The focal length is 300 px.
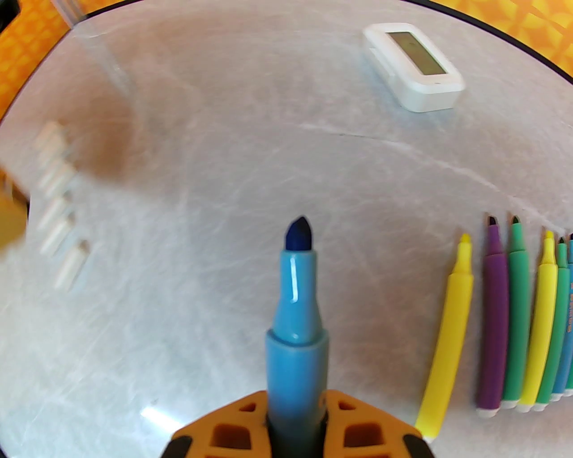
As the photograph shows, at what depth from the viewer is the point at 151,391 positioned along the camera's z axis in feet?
0.515

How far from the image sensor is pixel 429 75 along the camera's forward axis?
0.166 meters

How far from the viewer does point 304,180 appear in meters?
0.181

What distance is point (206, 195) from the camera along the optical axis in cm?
18.6

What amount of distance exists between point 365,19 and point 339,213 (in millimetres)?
217

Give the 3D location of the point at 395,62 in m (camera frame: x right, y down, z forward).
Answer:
(0.075, -0.131, 0.172)

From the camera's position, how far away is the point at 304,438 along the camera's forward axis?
0.064 metres

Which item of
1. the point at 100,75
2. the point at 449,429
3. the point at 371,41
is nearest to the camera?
the point at 449,429

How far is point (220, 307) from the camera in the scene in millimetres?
167

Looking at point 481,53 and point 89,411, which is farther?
point 481,53

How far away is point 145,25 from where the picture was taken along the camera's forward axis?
0.267 metres

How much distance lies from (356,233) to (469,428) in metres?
0.145

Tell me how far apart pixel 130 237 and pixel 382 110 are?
0.197 m

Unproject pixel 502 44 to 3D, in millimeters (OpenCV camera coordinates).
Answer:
(244, -232, 207)

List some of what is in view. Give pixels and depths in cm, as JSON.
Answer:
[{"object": "blue pen", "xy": [295, 304], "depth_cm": 6.1}]

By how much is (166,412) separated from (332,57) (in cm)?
28.8

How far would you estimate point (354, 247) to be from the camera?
0.168m

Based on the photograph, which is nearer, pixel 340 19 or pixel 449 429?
pixel 449 429
